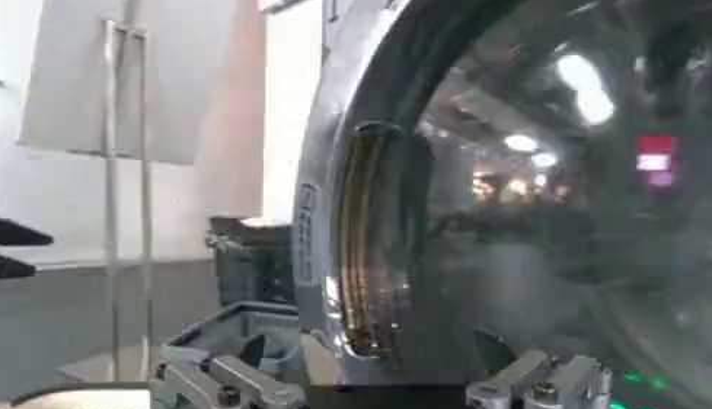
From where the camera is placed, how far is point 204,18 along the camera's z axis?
170.4cm

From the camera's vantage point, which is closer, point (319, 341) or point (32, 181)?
point (319, 341)

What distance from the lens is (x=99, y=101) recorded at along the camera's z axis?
4.789 ft

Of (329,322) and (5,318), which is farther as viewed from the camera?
(5,318)

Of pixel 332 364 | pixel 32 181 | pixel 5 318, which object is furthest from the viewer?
pixel 32 181

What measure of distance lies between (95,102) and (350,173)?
4.397 ft

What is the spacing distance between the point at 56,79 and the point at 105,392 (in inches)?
37.90

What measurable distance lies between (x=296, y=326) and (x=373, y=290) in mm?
1094

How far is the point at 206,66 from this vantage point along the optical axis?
178.5 cm

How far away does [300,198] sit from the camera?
42.3 centimetres

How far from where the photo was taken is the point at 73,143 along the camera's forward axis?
4.677ft

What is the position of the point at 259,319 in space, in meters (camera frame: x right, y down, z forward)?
(-0.312, 0.372, 1.519)

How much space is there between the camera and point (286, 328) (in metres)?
1.463

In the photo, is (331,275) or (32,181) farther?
(32,181)

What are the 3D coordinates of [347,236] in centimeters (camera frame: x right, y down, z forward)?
(-0.8, 2.8, 41.4)

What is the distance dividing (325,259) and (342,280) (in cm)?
2.4

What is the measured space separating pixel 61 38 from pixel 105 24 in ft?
0.451

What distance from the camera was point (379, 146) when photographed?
0.415m

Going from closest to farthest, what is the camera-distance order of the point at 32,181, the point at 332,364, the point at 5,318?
1. the point at 332,364
2. the point at 5,318
3. the point at 32,181

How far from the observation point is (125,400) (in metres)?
0.793

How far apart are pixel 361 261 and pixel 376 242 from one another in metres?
0.022

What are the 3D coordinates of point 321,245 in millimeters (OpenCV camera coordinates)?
(-30, 35, 407)

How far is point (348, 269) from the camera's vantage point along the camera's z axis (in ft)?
1.355
